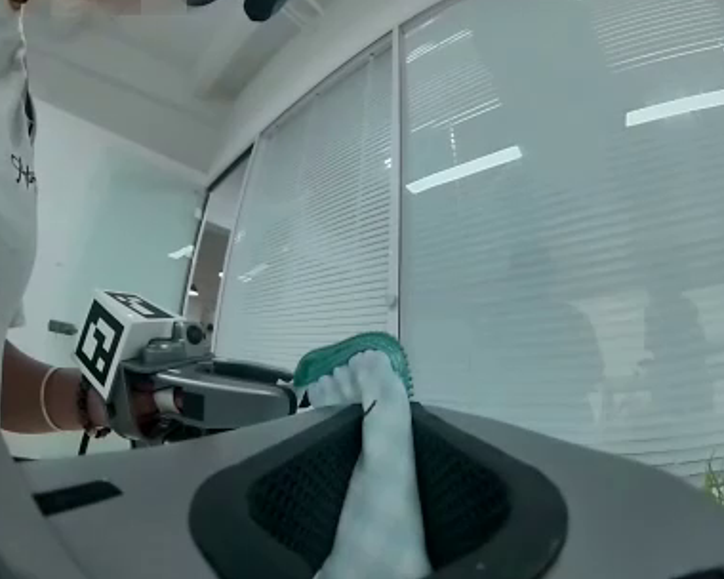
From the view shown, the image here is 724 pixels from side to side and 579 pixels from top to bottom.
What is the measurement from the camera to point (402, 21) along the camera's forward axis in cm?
90.7

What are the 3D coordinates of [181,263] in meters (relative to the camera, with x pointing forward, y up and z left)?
(2.090, 0.179, 1.421)

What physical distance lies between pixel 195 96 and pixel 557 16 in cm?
301.9

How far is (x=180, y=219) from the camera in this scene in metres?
2.094

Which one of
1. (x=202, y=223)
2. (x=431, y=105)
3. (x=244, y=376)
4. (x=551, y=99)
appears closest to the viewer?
(x=244, y=376)

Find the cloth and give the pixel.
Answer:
(370, 536)

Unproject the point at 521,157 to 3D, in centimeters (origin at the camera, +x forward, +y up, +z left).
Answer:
(53.5, 28.9, -34.9)

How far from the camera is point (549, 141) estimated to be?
492 millimetres

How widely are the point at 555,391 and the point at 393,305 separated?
0.393 meters

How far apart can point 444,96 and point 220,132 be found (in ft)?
8.383

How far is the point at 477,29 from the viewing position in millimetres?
669

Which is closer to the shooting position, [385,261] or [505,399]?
[505,399]

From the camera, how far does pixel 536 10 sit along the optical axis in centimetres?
52.7

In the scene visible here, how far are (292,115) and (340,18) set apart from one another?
75.0cm

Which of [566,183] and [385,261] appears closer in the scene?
[566,183]

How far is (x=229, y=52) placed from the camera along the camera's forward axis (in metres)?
1.876

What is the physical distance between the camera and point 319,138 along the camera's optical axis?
113.8 cm

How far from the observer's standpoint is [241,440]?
0.078 meters
